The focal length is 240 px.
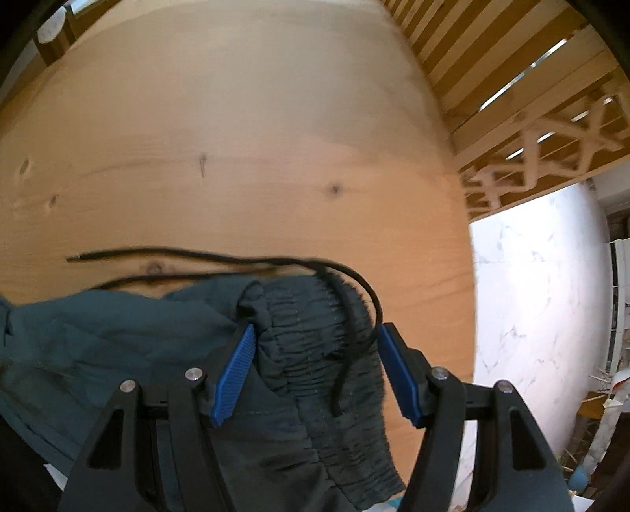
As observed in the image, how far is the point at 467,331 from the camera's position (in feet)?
0.649

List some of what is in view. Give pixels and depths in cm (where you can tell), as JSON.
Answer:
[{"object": "slatted wooden rail", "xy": [492, 71]}, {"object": "table", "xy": [236, 138], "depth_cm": 18.0}, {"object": "black drawstring", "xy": [177, 252]}, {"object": "trousers", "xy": [118, 347]}]

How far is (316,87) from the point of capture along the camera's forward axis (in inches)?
7.96

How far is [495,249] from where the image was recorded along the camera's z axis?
86.2 cm

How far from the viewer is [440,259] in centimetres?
20.1

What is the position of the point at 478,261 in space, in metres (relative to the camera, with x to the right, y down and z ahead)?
(0.671, -0.010, 0.829)

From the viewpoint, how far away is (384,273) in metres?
0.188

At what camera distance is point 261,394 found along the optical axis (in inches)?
4.49

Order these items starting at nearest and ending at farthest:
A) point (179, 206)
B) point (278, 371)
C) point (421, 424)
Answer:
point (421, 424) < point (278, 371) < point (179, 206)

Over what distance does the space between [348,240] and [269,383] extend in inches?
4.64

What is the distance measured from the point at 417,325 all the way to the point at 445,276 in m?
0.054

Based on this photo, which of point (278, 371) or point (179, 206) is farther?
point (179, 206)

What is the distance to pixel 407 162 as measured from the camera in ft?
0.691

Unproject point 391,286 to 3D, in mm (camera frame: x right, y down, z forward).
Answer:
(62, 19, 187)

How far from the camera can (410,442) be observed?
6.96 inches

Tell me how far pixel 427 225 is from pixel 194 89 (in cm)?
26.6

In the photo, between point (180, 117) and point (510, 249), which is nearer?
point (180, 117)

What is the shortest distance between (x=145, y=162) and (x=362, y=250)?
200 millimetres
